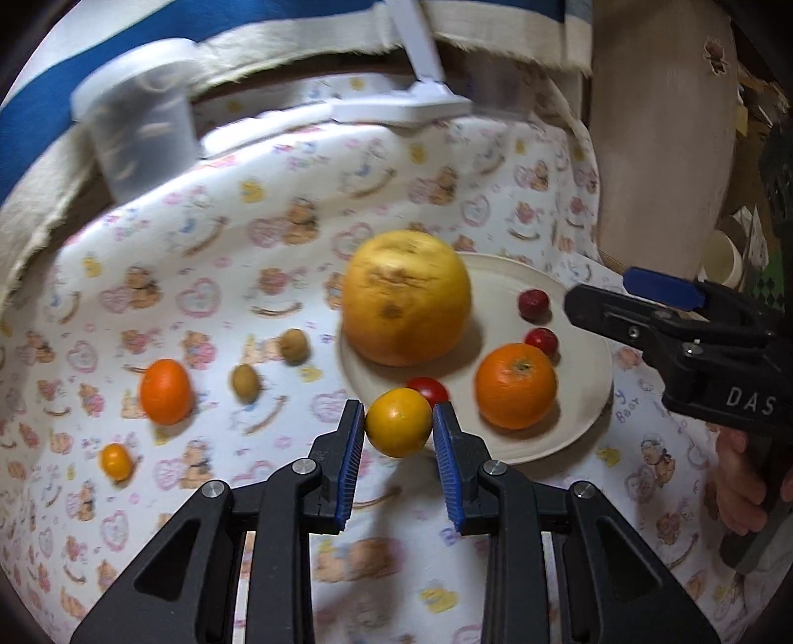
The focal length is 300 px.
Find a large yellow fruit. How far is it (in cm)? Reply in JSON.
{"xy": [406, 298], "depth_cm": 16.1}
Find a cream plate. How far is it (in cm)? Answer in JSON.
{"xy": [496, 278], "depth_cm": 26.2}
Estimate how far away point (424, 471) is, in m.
0.157
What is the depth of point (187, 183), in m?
0.147
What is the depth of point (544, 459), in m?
0.154
